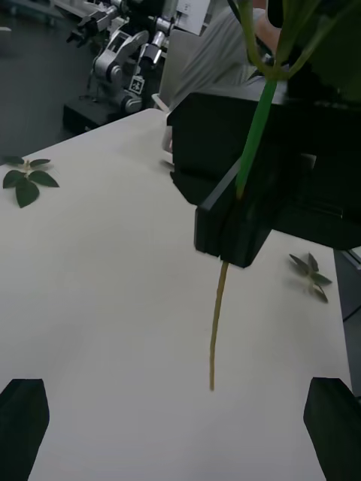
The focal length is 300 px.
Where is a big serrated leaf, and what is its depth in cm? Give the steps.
Location: (40, 177)
Endpoints: (30, 174), (56, 182)
Size in the image = √((56 − 30)² + (182 − 174)²) = 27 px
True size ≈ 5.0 cm
Depth = focal length × true size / size in the image = 300 × 5.0 / 27 = 55.6 cm
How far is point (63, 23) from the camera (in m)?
4.746
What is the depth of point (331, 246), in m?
0.150
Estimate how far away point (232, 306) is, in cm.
49.8
